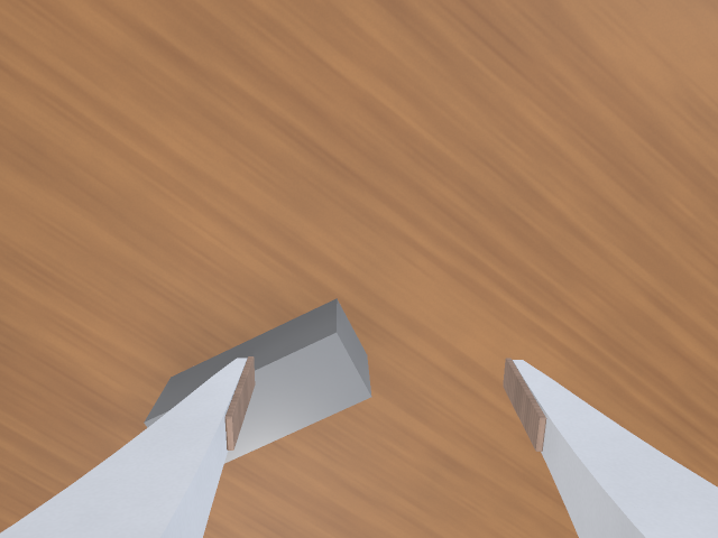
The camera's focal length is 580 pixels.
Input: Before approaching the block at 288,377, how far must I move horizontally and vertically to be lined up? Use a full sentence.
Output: To center the block at 288,377 on the tool axis, the gripper moves 0.034m to the left and 0.027m down.
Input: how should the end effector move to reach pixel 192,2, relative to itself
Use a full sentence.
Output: Along the gripper's own axes, pixel 192,2 is offset from the fingertips by 0.071m to the left, 0.116m up and 0.088m forward.
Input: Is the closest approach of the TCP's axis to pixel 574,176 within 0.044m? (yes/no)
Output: no
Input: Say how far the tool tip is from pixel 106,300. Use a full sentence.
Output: From the end effector fingertips to pixel 106,300 it is 0.148m.
